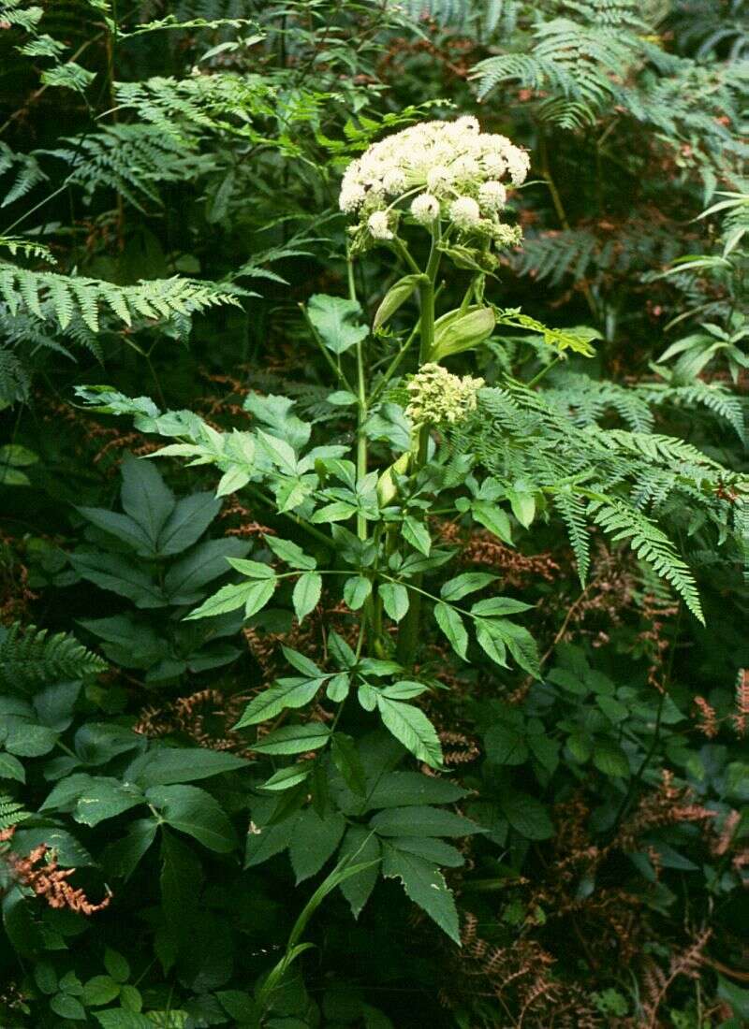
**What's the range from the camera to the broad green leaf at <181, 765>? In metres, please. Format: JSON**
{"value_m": 1.163}

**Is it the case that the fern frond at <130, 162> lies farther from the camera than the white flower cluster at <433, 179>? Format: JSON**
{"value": true}

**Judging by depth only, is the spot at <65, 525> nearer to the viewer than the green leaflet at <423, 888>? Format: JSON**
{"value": false}

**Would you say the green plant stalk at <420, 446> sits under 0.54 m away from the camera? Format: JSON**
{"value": false}

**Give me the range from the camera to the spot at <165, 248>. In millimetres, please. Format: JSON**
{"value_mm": 1596}

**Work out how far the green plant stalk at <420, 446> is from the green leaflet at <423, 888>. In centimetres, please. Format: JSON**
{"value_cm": 36.2}

